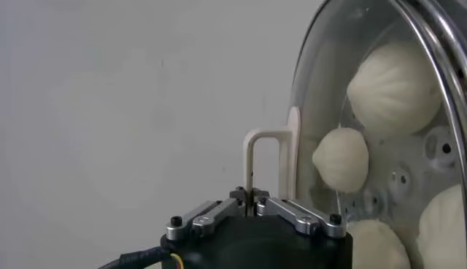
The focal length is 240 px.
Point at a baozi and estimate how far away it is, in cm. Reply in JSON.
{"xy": [341, 152], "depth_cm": 26.6}
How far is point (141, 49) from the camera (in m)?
0.494
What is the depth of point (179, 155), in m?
0.528
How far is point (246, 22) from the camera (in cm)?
48.8
